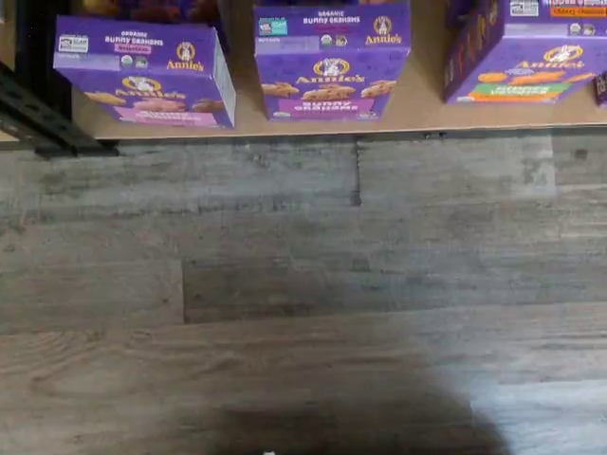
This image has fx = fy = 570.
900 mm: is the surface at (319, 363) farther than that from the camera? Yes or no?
No

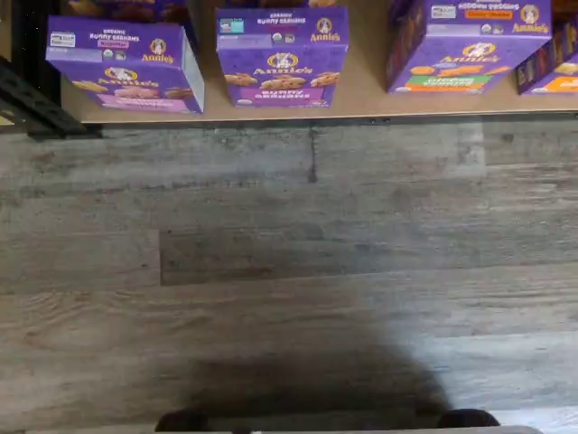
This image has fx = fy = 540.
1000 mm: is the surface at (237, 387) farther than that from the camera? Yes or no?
No

